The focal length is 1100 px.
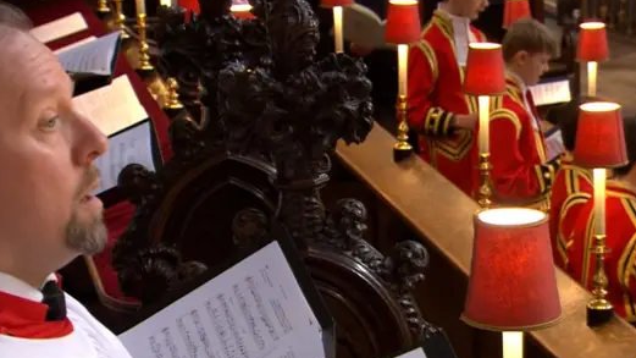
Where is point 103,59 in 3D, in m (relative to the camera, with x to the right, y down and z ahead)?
(-0.57, -0.32, 2.93)

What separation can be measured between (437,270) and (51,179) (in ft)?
6.03

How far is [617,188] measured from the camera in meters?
2.93

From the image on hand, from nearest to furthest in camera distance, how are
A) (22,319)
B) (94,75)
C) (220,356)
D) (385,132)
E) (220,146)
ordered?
(22,319)
(220,356)
(220,146)
(94,75)
(385,132)

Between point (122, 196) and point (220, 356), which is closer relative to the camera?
point (220, 356)

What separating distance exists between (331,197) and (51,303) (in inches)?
100

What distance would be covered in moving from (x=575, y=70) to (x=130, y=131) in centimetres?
413

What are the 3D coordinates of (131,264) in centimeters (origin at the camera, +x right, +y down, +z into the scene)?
(-29, 13, 173)

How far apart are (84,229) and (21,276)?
3.3 inches

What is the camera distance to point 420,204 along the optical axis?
3.05m

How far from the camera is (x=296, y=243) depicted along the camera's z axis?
61.3 inches

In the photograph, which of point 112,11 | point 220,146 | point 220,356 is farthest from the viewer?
point 112,11

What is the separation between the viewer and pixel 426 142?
4392 mm

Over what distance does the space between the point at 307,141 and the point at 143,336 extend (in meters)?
0.34

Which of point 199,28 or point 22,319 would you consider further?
point 199,28

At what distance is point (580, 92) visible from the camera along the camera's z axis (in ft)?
22.5

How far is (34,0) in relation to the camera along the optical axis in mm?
4252

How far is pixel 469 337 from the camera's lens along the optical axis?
2881 mm

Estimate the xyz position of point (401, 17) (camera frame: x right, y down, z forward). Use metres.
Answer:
(0.28, -0.54, 3.71)

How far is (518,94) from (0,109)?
10.6 ft

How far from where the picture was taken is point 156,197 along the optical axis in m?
2.16

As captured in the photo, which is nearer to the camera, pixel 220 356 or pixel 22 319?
pixel 22 319

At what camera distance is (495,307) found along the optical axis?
1.77 m
